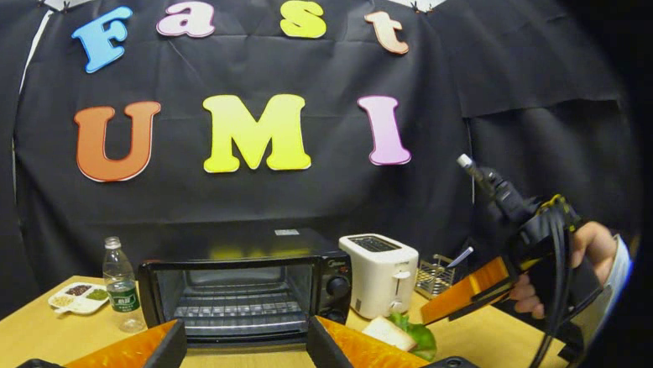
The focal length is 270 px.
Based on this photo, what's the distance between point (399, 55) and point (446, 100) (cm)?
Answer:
27.6 centimeters.
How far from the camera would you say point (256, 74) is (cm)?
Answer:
85.2 centimeters.
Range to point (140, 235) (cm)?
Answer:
65.9 centimeters.
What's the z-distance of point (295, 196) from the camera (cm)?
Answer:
84.8 centimeters.
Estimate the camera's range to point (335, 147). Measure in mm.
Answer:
914 millimeters.
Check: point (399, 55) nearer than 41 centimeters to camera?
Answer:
No.
